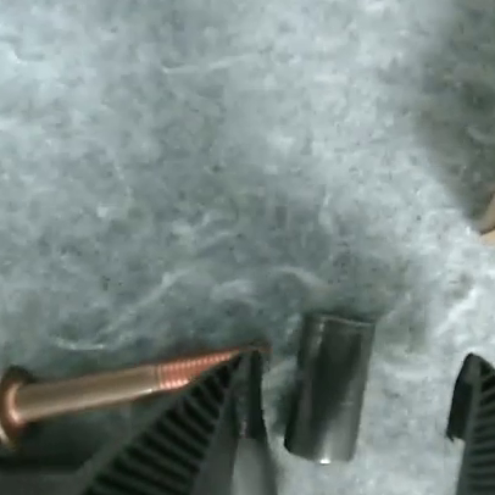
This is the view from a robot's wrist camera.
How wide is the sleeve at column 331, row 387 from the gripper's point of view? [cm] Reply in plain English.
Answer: The sleeve at column 331, row 387 measures 1.7 centimeters across.
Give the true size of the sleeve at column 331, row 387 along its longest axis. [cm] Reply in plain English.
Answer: A ruler laid along the sleeve at column 331, row 387 would read about 3.4 centimeters.
